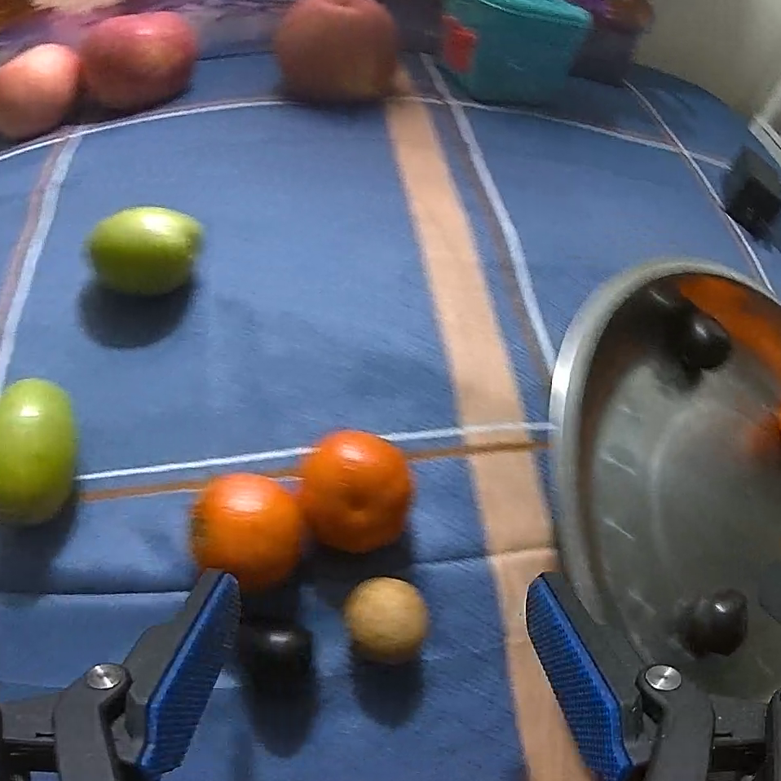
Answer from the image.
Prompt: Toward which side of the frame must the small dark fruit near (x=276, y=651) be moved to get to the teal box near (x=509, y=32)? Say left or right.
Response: right

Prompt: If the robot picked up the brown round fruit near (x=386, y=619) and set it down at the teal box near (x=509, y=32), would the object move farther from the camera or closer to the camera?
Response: farther

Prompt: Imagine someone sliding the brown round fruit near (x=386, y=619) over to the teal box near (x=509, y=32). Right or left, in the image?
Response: right

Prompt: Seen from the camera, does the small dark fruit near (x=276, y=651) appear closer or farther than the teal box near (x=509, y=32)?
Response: closer

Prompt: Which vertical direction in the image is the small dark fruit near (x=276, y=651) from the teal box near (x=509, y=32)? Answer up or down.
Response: down

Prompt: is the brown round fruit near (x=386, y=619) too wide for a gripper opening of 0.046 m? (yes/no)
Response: no

